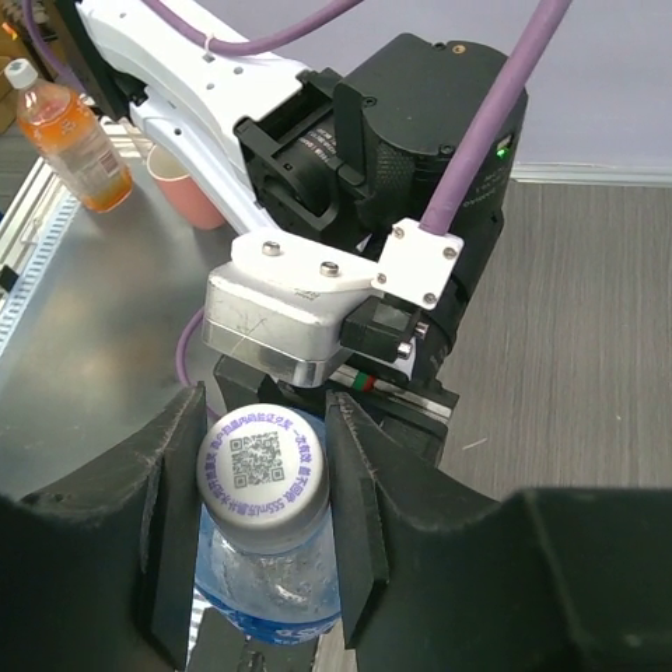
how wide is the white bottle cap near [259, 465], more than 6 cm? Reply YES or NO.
NO

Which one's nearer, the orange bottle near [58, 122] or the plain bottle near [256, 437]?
The plain bottle

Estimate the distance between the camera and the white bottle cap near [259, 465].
11.9 cm

